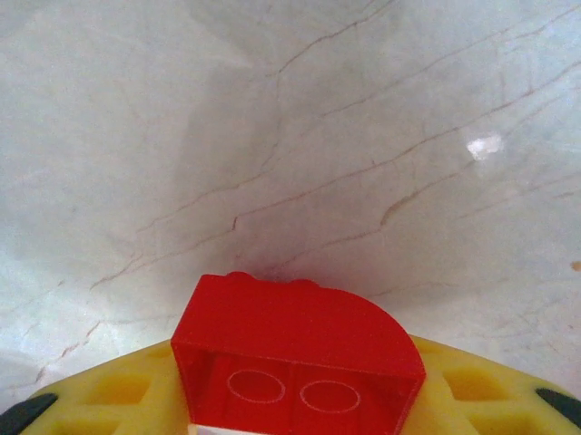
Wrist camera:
point <243, 29> ↔ the red curved brick at <295, 349> distance (cm):
5.9
depth reading for the red curved brick at <295, 349> (cm):
6.8
nearer item, point <494, 86> vs point <164, 257>:
point <494, 86>
